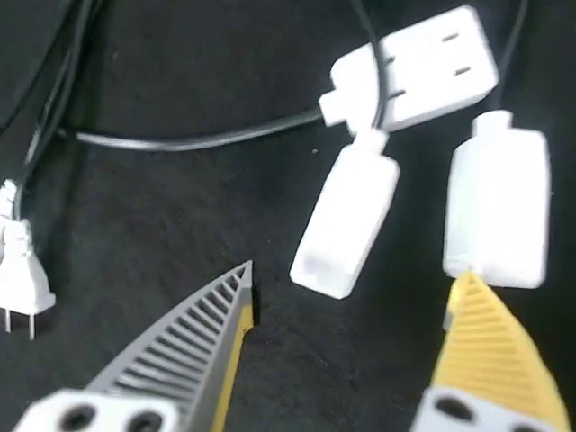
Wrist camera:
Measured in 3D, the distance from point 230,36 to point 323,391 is 15 centimetres.
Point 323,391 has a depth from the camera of 16 centimetres.
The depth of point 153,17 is 17 centimetres.
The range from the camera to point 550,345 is 15 centimetres.
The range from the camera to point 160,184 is 17 centimetres.
